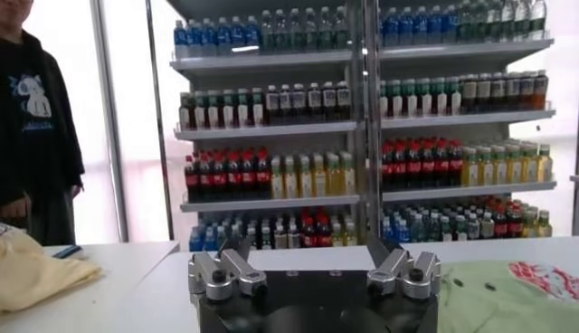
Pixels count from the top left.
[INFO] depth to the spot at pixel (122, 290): 55 cm
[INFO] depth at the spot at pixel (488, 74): 150 cm
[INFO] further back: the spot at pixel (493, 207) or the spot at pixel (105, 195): the spot at pixel (105, 195)
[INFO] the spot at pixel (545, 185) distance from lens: 148 cm
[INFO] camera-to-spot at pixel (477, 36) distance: 151 cm
